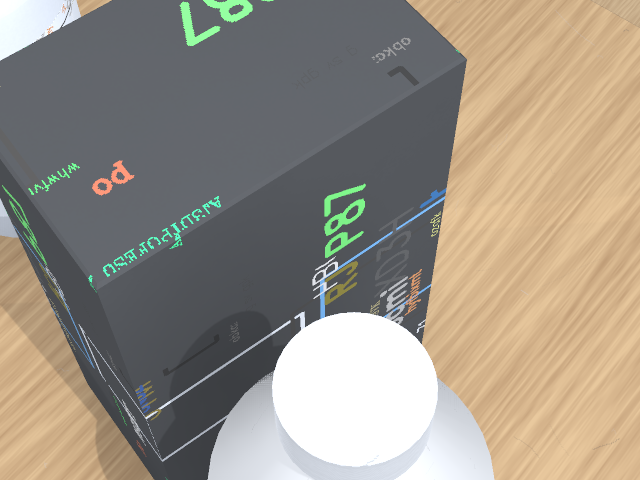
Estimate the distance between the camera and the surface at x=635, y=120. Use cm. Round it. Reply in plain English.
45cm, roughly.
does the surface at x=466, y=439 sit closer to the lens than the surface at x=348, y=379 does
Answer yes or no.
no
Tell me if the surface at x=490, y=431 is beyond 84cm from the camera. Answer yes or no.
no
